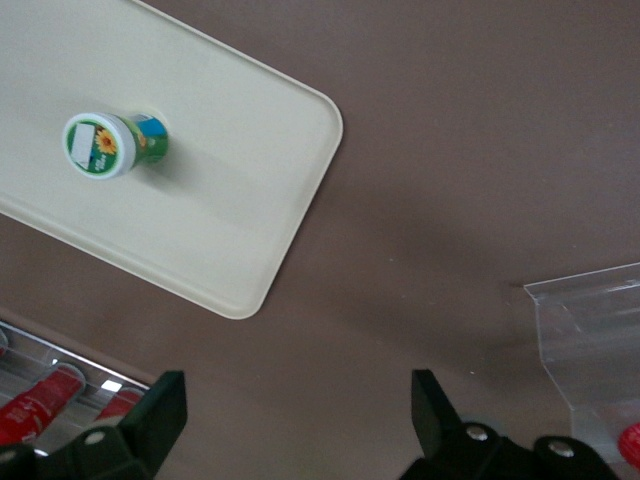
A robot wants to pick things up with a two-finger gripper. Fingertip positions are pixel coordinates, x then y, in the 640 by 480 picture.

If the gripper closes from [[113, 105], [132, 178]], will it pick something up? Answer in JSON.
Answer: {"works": true}

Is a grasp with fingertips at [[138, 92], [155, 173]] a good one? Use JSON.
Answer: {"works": false, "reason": "slips"}

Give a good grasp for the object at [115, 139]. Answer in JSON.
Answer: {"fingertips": [[100, 100], [126, 185]]}

